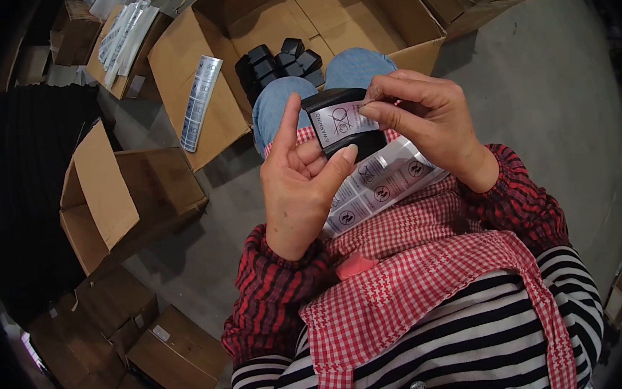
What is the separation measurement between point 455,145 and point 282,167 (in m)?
0.148

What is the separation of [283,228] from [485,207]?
0.745ft

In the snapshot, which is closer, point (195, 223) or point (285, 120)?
point (285, 120)

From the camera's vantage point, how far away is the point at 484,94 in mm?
616

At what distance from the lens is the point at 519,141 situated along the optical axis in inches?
23.70

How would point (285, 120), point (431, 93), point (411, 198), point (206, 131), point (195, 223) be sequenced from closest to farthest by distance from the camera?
point (431, 93), point (285, 120), point (411, 198), point (206, 131), point (195, 223)

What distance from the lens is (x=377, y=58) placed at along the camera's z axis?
30.9 cm

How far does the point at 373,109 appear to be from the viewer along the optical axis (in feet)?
0.587

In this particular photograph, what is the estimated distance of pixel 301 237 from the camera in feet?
0.618

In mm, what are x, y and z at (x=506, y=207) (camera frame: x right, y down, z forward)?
(214, 15, 175)

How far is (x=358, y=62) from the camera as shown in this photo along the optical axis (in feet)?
0.999

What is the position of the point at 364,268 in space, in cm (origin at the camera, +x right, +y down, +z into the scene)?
(5.9, 8.2, 23.5)

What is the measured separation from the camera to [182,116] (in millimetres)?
555

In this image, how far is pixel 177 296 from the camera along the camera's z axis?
1074mm

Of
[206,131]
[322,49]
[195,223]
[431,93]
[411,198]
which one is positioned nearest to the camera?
[431,93]

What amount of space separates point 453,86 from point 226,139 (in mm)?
538

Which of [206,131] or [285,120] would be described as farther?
[206,131]

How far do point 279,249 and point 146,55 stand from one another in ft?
2.764

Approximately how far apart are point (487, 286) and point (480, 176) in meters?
0.107

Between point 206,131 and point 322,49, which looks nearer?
point 206,131

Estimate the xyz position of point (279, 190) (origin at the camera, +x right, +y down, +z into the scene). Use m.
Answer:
(-0.026, -0.003, 0.183)

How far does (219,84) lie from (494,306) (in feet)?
2.224

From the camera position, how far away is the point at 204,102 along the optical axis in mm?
524
